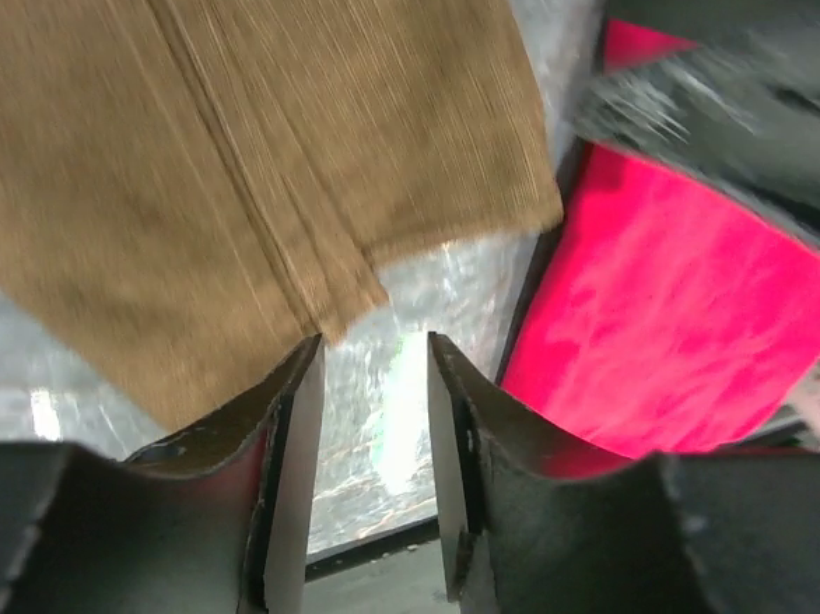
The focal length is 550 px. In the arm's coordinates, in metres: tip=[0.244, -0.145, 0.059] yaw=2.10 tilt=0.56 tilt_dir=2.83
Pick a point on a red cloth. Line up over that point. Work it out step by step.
Red cloth: at (669, 334)
Spot straight below the gripper: (319, 277)
Offset right in the picture ~ 0.167 m
Offset up in the picture ~ -0.064 m
Picture right, in the arm's axes = (cos(yaw), sin(yaw)) = (cos(2.10), sin(2.10)) = (-0.505, 0.863)
Picture up, in the arm's axes = (-sin(yaw), cos(yaw)) = (-0.863, -0.505)
Move = offset right * picture right + offset up * picture up = 0.167 * (-0.505, 0.863) + (-0.064) * (-0.863, -0.505) = (-0.029, 0.176) m
Target = tip + move = (0.244, -0.145) + (-0.029, 0.176) = (0.215, 0.031) m
Distance to move = sqrt((-0.029)**2 + 0.176**2) = 0.178 m
Lined up to begin with (within 0.02 m)? 0.178 >= 0.02, so no
